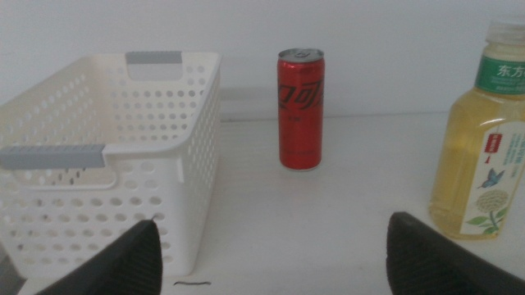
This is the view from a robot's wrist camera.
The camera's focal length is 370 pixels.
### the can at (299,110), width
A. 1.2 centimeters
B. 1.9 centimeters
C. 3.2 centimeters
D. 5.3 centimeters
D

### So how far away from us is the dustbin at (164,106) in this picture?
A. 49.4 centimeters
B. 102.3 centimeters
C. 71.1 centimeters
A

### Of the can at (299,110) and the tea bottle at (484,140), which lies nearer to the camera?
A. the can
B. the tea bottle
B

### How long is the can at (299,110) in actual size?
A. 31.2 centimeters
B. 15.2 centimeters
B

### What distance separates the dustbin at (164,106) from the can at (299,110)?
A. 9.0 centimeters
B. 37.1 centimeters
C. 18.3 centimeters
C

